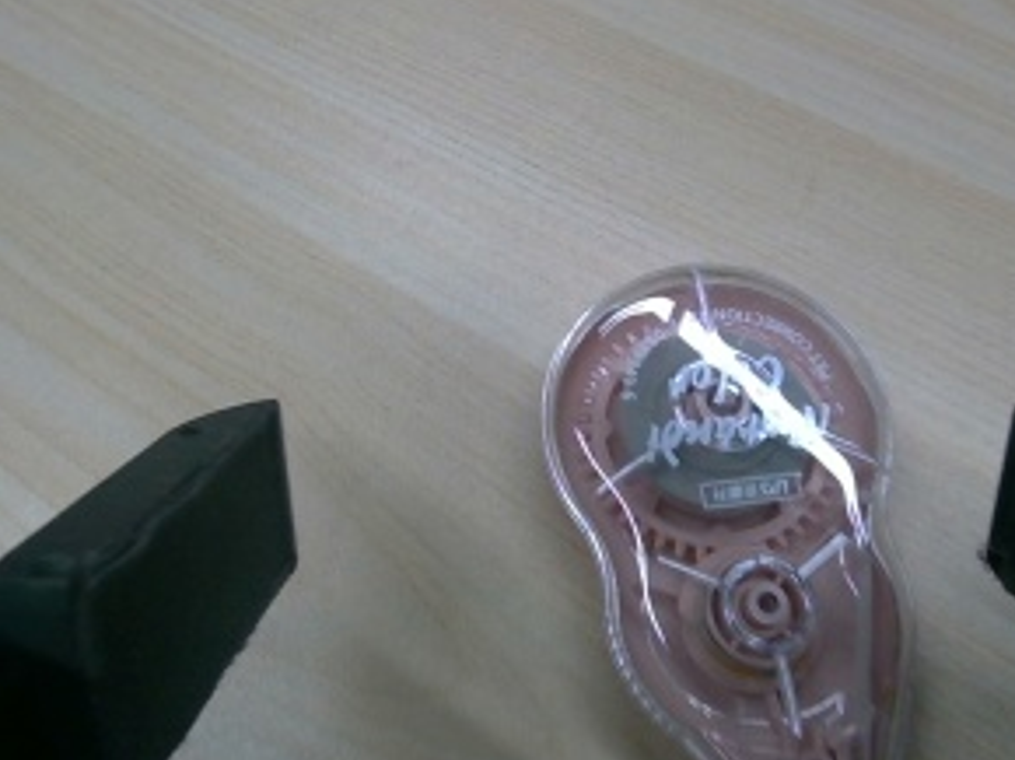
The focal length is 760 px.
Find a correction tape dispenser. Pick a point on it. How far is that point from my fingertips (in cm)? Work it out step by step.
Where the fingertips would meet: at (629, 422), depth ≈ 11.2 cm
Correction tape dispenser: at (715, 422), depth ≈ 11.5 cm
Forward = object depth - fingertip depth = 11.5 - 11.2 = 0.3 cm
Right of the fingertips ≈ 1.3 cm
Down from the fingertips ≈ 0.0 cm
Total distance = sqrt(forward^2 + right^2 + down^2) = sqrt(0.3^2 + 1.3^2 + 0.0^2) = 1.3 cm
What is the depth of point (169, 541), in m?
0.064
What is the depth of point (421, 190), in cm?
14.9
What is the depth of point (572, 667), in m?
0.110
